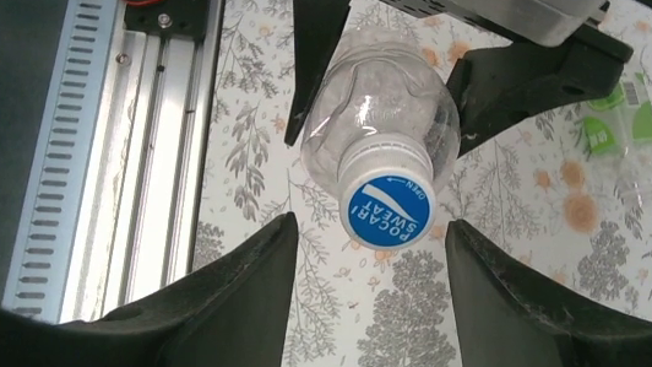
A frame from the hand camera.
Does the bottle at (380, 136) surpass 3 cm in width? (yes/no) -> yes
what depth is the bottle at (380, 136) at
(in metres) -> Its depth is about 0.155 m.
